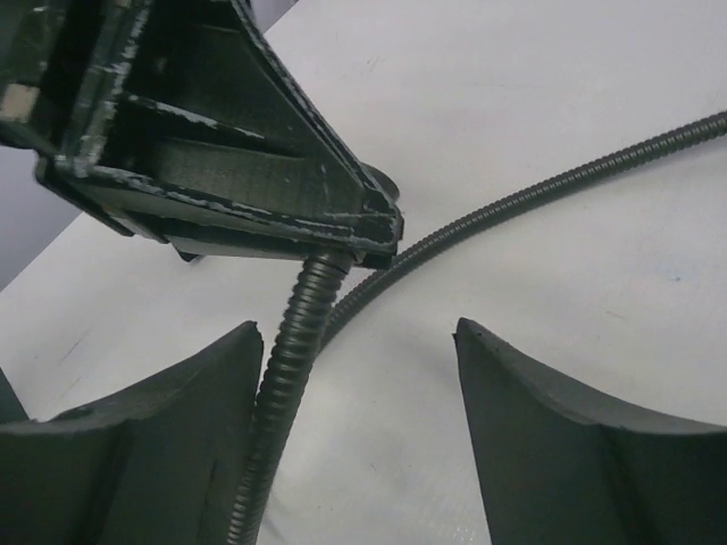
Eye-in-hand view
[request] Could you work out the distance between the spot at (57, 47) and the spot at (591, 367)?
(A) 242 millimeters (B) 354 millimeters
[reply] (A) 242 millimeters
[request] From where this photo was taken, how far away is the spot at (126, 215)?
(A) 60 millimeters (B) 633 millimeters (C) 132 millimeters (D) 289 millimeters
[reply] (C) 132 millimeters
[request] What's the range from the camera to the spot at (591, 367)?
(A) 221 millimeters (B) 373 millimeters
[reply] (A) 221 millimeters
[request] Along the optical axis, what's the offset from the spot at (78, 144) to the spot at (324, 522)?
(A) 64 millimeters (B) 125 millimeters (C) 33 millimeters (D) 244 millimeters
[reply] (B) 125 millimeters
